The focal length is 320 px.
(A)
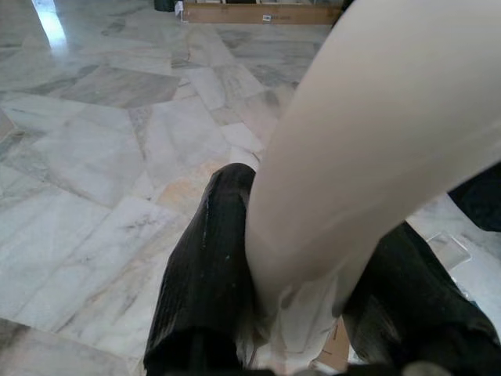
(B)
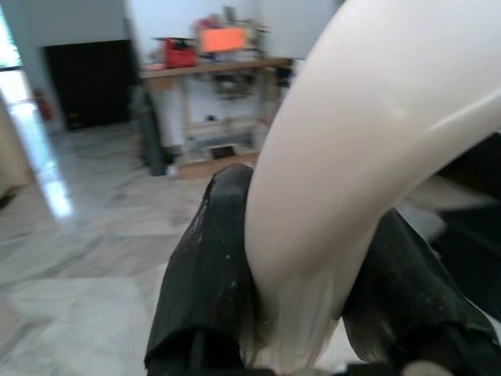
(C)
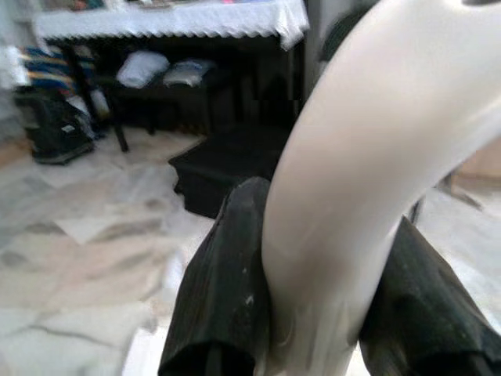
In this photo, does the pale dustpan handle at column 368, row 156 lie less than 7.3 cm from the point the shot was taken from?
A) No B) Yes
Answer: B
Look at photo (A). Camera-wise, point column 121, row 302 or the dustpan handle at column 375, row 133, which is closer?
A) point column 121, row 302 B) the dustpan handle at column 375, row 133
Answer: B
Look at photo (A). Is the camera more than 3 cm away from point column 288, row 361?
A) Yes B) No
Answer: A
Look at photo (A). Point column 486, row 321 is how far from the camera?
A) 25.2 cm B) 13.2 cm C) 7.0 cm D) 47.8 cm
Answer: C
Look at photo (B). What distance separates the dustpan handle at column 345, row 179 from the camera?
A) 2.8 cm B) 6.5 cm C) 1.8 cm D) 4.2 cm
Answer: B
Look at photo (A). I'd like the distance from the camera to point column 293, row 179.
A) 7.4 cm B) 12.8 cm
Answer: A
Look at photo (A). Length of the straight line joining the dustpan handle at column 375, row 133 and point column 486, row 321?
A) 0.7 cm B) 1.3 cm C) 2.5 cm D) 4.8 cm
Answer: D
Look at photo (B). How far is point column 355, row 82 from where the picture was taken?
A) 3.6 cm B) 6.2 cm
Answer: B
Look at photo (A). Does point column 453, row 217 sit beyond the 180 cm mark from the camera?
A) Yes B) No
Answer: B
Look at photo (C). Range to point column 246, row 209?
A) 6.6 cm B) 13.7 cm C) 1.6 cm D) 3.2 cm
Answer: A
